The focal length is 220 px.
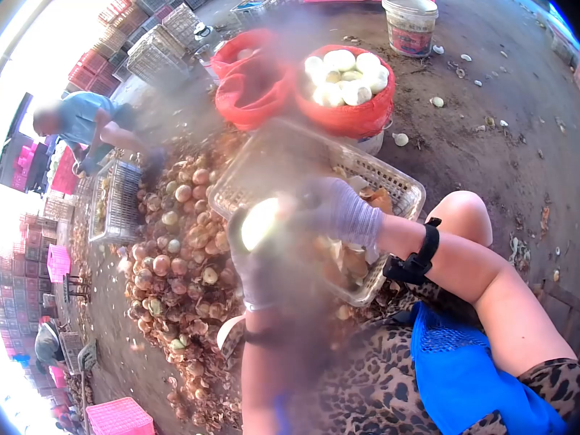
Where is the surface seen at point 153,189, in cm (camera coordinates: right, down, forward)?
(-84.0, -17.9, 117.9)

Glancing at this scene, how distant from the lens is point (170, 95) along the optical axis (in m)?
1.509

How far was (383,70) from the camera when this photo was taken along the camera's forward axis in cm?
48.0

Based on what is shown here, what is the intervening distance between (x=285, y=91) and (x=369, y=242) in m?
0.523

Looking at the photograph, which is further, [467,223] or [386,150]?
[386,150]

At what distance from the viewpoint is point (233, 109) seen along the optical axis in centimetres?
62.4

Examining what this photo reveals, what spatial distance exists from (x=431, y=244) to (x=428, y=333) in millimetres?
121

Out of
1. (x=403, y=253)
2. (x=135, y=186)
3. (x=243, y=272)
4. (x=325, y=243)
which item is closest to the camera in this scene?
(x=403, y=253)

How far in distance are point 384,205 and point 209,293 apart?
806mm

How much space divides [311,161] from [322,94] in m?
0.263

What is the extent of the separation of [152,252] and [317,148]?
887mm

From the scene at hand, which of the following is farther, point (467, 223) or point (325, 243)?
point (325, 243)

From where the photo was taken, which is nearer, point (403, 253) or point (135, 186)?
point (403, 253)

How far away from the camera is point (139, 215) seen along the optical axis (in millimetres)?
1151

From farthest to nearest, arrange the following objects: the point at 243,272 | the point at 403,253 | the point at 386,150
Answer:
the point at 386,150 > the point at 243,272 > the point at 403,253

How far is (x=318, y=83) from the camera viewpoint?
55.6 cm

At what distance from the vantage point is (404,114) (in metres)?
0.845

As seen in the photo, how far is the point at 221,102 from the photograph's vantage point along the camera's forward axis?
65.5 centimetres

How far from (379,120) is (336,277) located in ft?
1.612

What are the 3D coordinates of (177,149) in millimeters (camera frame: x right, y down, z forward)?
(-704, -430, 1222)

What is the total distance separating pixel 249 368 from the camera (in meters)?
0.303

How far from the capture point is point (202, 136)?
114.8 cm

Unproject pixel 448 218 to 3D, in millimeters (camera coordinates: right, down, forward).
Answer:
(259, -1, 299)
